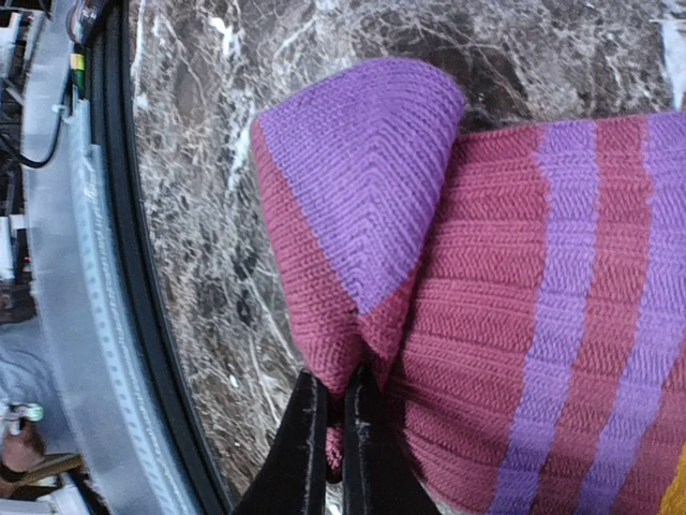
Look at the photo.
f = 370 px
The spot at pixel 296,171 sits 0.07 metres from the camera.
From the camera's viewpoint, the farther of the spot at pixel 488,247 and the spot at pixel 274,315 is the spot at pixel 274,315.
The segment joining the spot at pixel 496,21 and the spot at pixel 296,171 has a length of 0.06 metres.
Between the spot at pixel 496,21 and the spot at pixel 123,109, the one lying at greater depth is the spot at pixel 123,109.
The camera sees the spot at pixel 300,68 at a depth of 0.10 metres.
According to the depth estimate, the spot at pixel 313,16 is 0.09 metres from the camera.
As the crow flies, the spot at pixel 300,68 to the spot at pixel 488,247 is 0.08 metres.
